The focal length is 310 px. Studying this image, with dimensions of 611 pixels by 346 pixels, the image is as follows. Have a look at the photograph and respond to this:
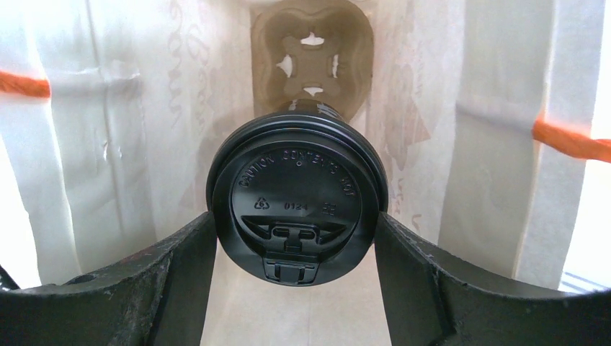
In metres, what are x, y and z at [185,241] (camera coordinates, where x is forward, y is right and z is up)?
(0.104, -0.040, -0.022)

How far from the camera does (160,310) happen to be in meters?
0.083

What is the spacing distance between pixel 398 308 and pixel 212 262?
7.6cm

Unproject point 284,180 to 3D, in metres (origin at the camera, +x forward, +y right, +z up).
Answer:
(0.134, -0.009, -0.002)

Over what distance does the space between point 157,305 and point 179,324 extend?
1.9cm

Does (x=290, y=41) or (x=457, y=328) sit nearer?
(x=457, y=328)

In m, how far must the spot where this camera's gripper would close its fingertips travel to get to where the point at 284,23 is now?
0.152

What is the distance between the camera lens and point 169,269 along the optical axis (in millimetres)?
89

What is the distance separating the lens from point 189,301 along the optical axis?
105 millimetres

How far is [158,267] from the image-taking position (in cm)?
8.3

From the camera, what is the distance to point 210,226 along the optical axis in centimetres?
12.9

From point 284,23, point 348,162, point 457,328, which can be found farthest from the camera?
point 284,23

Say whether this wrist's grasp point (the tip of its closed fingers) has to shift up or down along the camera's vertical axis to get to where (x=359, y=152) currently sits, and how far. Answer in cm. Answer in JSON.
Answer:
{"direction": "up", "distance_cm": 3.0}

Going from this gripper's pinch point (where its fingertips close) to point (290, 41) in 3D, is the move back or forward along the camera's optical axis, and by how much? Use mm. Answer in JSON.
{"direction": "forward", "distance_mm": 82}

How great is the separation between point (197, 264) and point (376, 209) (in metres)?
0.077

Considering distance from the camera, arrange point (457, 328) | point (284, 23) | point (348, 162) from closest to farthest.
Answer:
point (457, 328)
point (348, 162)
point (284, 23)

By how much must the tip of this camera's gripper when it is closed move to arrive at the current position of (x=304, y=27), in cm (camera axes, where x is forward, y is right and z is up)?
(7.7, 0.3, 12.8)

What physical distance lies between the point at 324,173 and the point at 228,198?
4.4 centimetres

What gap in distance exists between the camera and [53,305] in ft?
0.156

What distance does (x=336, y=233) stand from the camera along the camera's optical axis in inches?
5.63

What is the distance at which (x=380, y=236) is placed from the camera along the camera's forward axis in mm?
134

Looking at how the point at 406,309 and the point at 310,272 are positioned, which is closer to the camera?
the point at 406,309

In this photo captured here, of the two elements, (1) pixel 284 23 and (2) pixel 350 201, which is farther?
(1) pixel 284 23

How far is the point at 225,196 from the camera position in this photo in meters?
0.137

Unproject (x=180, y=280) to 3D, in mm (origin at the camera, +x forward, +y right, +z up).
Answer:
(96, -39, -33)

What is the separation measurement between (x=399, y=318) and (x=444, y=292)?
0.130 ft

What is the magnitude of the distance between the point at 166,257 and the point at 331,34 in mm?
196
